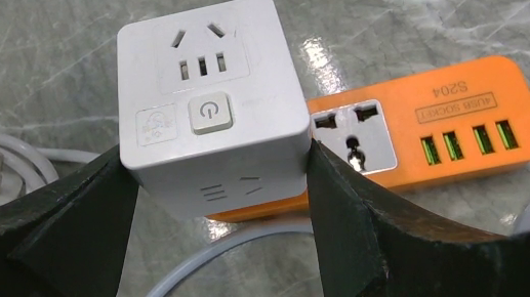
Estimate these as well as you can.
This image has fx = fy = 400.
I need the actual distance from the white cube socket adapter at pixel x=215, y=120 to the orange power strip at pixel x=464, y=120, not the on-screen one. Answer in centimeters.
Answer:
12.0 centimeters
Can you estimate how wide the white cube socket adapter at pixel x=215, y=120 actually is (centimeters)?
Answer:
5.8 centimeters
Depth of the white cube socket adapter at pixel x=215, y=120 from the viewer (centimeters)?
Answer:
12.1 centimeters
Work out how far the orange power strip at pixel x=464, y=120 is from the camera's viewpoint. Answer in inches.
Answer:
6.9 inches
